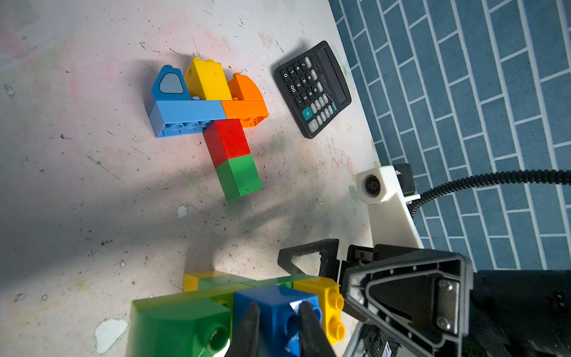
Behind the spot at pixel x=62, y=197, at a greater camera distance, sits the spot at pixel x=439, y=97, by 34.1 centimetres.
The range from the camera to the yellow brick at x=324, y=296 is 11.9 centimetres.
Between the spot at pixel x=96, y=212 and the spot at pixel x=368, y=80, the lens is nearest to the spot at pixel x=96, y=212.
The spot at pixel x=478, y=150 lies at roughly 47.3 centimetres from the camera.
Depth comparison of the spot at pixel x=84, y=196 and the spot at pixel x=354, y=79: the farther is the spot at pixel x=354, y=79.
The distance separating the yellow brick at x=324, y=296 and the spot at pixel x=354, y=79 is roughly 63.3 centimetres.
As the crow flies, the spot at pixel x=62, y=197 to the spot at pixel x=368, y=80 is 66.7 centimetres.
